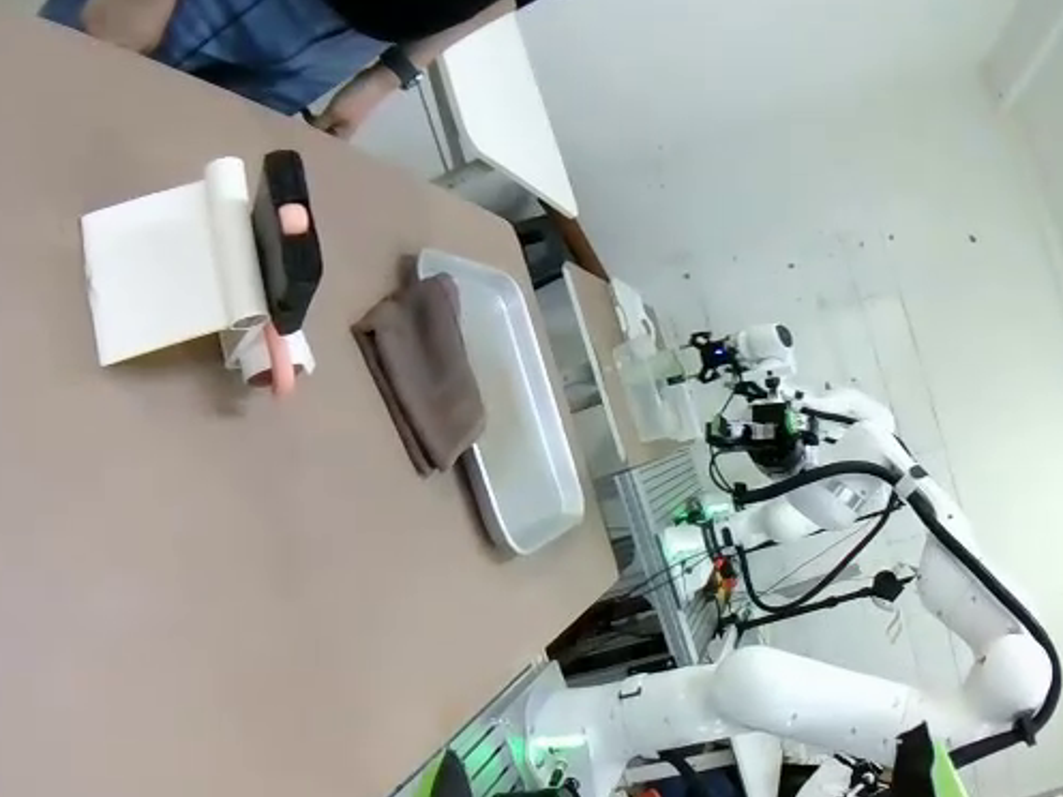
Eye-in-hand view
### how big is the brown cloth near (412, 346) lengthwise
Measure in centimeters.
At its longest, the brown cloth near (412, 346) measures roughly 17.2cm.

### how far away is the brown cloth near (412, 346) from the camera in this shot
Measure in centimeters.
The distance between the lens and the brown cloth near (412, 346) is 74.4cm.

